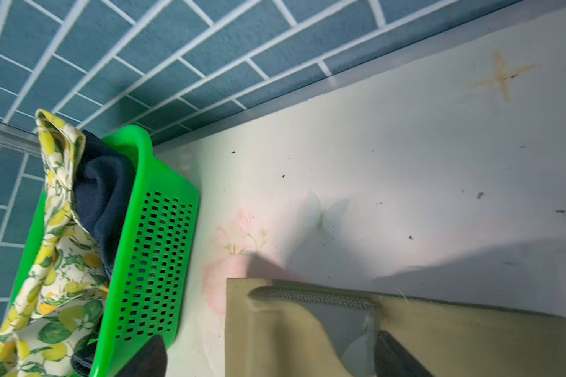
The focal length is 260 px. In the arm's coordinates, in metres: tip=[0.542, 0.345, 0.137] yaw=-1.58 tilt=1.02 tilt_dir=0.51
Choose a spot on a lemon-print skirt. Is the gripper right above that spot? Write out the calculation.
Lemon-print skirt: pixel (52, 277)
Where the gripper would land: (368, 324)
Gap right in the picture ≈ -0.295 m
Gap up in the picture ≈ 0.033 m
Picture right, in the arm's axes = (cos(yaw), sin(yaw)) = (cos(-1.58), sin(-1.58)) = (-0.009, -1.000)
Picture up, in the arm's axes = (-sin(yaw), cos(yaw)) = (1.000, -0.009)
Move = gap right × picture right + gap up × picture up = -0.295 × (-0.009, -1.000) + 0.033 × (1.000, -0.009) = (0.036, 0.295) m
Target = tip + move = (0.542, 0.345) + (0.036, 0.295) = (0.578, 0.640) m
Length of the move = √(0.036² + 0.295²) = 0.297 m
Lined up (within 0.02 m)? 0.297 ≥ 0.02, so no
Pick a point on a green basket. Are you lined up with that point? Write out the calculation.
Green basket: pixel (155, 245)
Where the gripper would land: (368, 324)
Gap right in the picture ≈ -0.183 m
Gap up in the picture ≈ 0.061 m
Picture right, in the arm's axes = (cos(yaw), sin(yaw)) = (cos(-1.58), sin(-1.58)) = (-0.009, -1.000)
Picture up, in the arm's axes = (-sin(yaw), cos(yaw)) = (1.000, -0.009)
Move = gap right × picture right + gap up × picture up = -0.183 × (-0.009, -1.000) + 0.061 × (1.000, -0.009) = (0.063, 0.182) m
Target = tip + move = (0.542, 0.345) + (0.063, 0.182) = (0.605, 0.527) m
Length of the move = √(0.063² + 0.182²) = 0.193 m
Lined up (within 0.02 m)? 0.193 ≥ 0.02, so no
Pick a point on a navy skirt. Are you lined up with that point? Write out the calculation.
Navy skirt: pixel (103, 197)
Where the gripper would land: (368, 324)
Gap right in the picture ≈ -0.212 m
Gap up in the picture ≈ 0.103 m
Picture right, in the arm's axes = (cos(yaw), sin(yaw)) = (cos(-1.58), sin(-1.58)) = (-0.009, -1.000)
Picture up, in the arm's axes = (-sin(yaw), cos(yaw)) = (1.000, -0.009)
Move = gap right × picture right + gap up × picture up = -0.212 × (-0.009, -1.000) + 0.103 × (1.000, -0.009) = (0.105, 0.211) m
Target = tip + move = (0.542, 0.345) + (0.105, 0.211) = (0.647, 0.556) m
Length of the move = √(0.105² + 0.211²) = 0.236 m
Lined up (within 0.02 m)? 0.236 ≥ 0.02, so no
